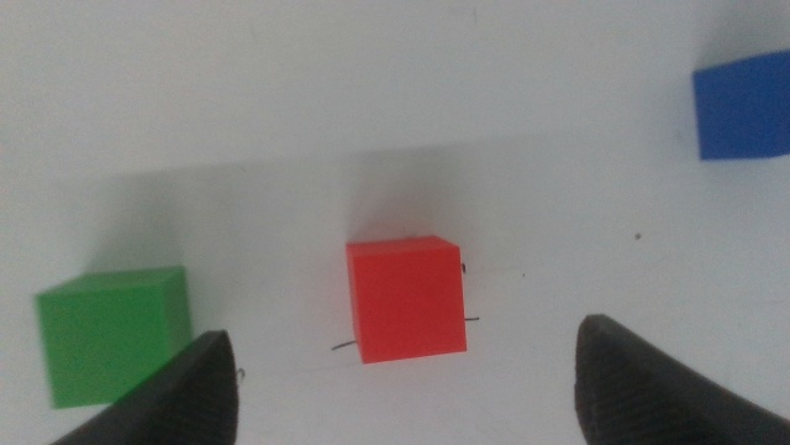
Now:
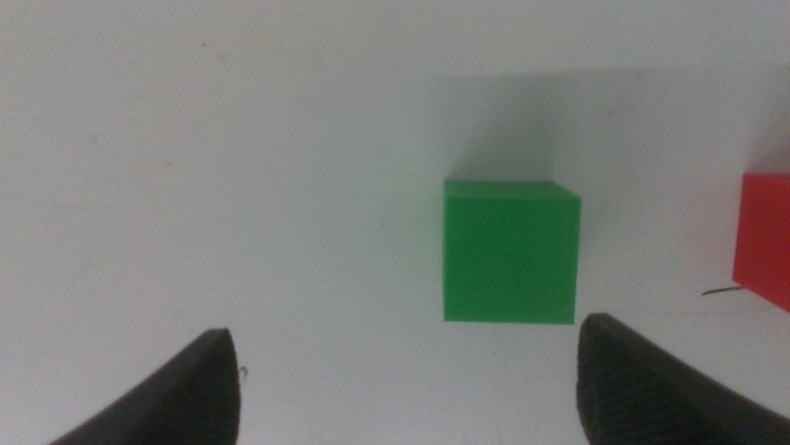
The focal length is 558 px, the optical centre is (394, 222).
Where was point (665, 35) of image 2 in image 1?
[261, 135]
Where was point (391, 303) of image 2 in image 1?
[40, 397]
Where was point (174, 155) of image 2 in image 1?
out of view
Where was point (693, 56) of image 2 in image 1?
[287, 151]
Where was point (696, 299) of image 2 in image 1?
[325, 354]
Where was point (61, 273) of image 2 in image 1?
out of view
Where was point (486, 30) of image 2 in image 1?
[100, 138]
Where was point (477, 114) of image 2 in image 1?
[101, 211]
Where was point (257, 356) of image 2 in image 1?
out of view
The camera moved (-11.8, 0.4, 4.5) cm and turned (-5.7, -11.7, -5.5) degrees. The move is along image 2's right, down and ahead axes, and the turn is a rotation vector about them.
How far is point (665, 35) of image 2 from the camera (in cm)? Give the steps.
Match in image 1: (261, 135)
Lens distortion: small
Without the rotation = (261, 135) rotated by (5.7, 11.7, 5.5) degrees = (387, 73)
Parallax in x = 387 - 665 = -278 px
Pixels from centre = 387 - 394 = -7 px
Depth = (focal length * move right - pixels from centre * move ahead) / parallax = (558 * (-11.8) - (-7) * 4.5) / (-278) = (-6584.4 - (-31.5)) / (-278) = -6552.9 / (-278) = 23.6 cm
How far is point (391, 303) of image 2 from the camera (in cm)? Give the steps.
Match in image 1: (40, 397)
Lens distortion: small
Without the rotation = (40, 397) rotated by (5.7, 11.7, 5.5) degrees = (178, 298)
Parallax in x = 178 - 391 = -213 px
Pixels from centre = 178 - 394 = -216 px
Depth = (focal length * move right - pixels from centre * move ahead) / parallax = (558 * (-11.8) - (-216) * 4.5) / (-213) = (-6584.4 - (-972)) / (-213) = -5612.4 / (-213) = 26.3 cm
